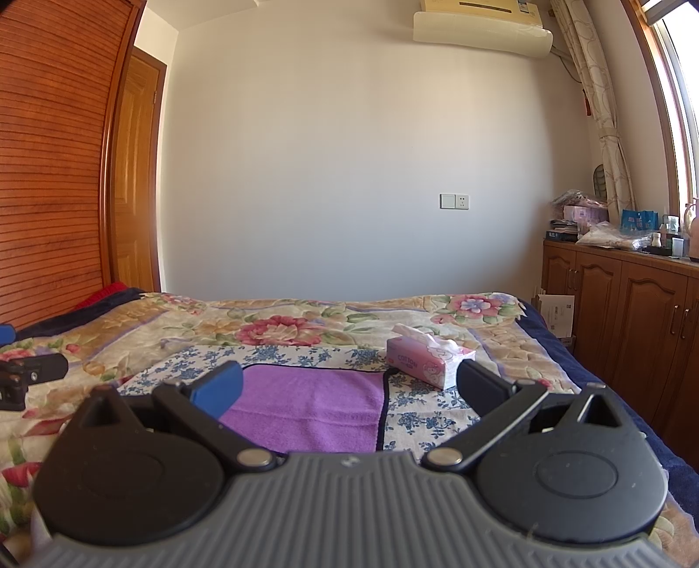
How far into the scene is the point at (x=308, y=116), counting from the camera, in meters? about 1.717 meters
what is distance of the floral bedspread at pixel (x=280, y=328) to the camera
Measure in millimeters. about 950 millimeters
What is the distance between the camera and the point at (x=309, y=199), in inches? about 71.6 inches
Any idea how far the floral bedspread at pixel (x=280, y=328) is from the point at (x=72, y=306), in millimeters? about 747 millimeters
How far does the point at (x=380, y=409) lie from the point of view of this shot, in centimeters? about 45.9 centimeters
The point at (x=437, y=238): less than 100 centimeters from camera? no
